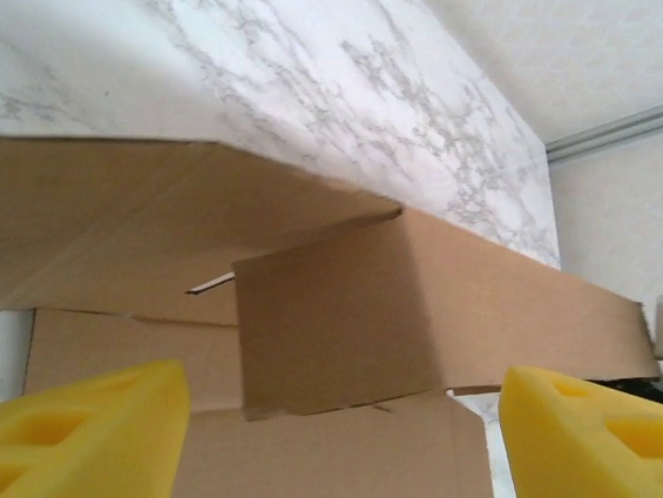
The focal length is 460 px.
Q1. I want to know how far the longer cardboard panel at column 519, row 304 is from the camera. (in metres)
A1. 0.159

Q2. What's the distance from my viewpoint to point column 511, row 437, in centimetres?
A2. 9.0

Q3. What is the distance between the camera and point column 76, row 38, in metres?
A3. 0.230

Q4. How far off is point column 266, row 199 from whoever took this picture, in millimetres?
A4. 99

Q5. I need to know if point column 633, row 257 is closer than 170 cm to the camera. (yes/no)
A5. Yes.

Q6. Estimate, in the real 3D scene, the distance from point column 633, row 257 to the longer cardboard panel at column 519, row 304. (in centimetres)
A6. 72.5

